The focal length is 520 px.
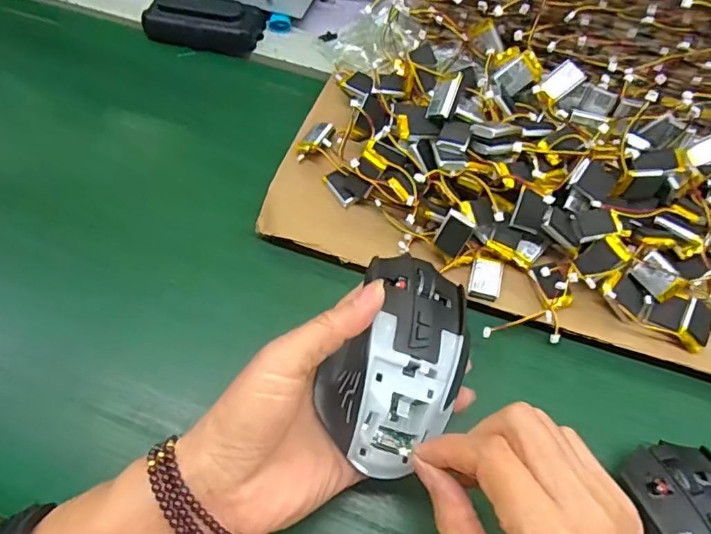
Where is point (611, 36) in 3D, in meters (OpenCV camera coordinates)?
(0.188, -0.169, 0.384)

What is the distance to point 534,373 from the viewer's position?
342mm

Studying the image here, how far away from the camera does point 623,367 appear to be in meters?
0.345

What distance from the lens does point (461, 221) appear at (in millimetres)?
339

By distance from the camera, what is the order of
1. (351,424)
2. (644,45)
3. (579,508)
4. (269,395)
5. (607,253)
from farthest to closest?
(644,45)
(607,253)
(351,424)
(269,395)
(579,508)

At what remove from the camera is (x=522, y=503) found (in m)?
0.191

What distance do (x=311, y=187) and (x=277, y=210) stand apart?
32 mm

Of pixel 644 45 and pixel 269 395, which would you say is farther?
pixel 644 45

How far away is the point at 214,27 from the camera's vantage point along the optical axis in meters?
0.484

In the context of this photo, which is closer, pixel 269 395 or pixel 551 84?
pixel 269 395

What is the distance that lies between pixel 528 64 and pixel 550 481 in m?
0.291

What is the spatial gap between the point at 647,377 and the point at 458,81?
0.232 m

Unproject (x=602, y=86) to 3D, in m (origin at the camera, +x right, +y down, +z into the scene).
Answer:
(0.182, -0.133, 0.386)

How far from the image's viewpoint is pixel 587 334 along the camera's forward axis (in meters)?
0.344

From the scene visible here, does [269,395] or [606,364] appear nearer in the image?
[269,395]

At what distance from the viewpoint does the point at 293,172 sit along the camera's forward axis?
15.77 inches

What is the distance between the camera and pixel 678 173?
1.190 ft

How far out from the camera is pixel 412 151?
369mm

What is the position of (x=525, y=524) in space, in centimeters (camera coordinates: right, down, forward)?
(6.1, 9.2, 18.7)

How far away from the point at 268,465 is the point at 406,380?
77 millimetres

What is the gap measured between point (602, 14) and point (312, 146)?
0.743ft

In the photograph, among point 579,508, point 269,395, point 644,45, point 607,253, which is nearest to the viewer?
point 579,508
